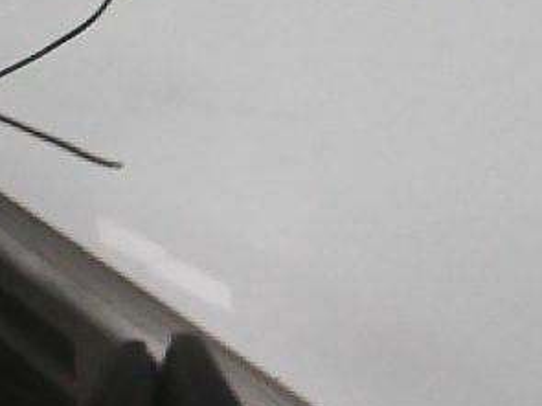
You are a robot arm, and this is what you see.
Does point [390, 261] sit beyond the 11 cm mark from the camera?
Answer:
Yep
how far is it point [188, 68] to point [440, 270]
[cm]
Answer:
11.5
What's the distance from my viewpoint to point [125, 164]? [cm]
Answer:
31.7
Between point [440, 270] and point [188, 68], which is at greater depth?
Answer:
point [188, 68]
